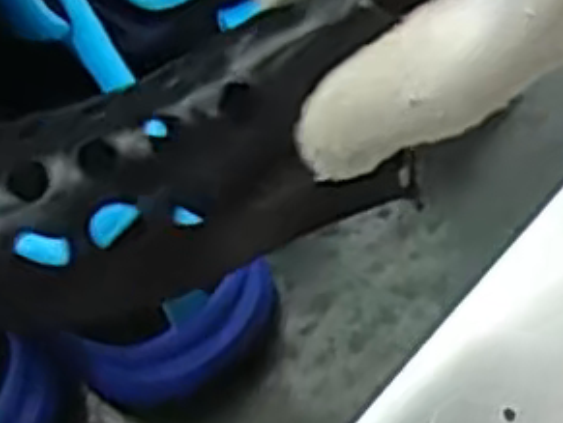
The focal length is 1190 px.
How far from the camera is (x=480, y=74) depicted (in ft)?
0.748

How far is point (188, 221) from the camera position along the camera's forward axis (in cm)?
25.0

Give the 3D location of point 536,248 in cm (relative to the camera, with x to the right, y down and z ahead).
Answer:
(9.1, 1.3, 42.0)

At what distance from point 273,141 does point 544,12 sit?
60 millimetres

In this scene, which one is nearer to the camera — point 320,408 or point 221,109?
point 221,109

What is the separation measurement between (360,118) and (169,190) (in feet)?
0.139

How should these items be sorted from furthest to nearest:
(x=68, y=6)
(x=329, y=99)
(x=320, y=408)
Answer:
(x=320, y=408) → (x=68, y=6) → (x=329, y=99)

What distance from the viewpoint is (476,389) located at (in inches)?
15.78

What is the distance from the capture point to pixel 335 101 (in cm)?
23.3

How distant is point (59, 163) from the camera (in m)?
0.245

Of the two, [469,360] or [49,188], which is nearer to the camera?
[49,188]

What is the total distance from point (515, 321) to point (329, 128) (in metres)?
0.197

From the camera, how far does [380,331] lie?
43.6cm

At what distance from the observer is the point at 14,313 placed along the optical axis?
0.832 feet

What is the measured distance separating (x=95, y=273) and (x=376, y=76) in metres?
0.073

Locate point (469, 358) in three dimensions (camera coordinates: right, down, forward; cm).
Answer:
(6.5, 5.1, 40.6)

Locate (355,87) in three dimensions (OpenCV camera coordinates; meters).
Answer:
(0.014, -0.024, 0.232)

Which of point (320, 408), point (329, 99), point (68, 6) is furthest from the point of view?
point (320, 408)

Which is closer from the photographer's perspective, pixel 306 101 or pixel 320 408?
pixel 306 101

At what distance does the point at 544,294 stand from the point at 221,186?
0.198 meters

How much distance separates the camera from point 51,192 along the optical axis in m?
0.242

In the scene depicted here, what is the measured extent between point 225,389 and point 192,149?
20.9 centimetres

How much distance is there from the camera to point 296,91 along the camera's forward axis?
0.237 m
